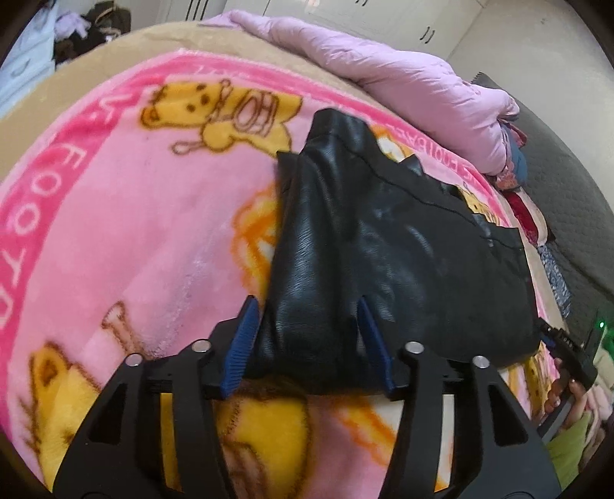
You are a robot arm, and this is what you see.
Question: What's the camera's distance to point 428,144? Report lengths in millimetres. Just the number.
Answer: 502

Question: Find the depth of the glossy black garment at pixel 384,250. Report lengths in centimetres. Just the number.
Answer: 17.0

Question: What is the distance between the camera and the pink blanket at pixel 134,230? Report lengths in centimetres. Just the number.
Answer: 13.7

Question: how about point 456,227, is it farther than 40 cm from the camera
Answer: No

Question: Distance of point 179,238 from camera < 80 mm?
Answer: No

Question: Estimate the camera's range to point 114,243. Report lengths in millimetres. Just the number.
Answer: 125

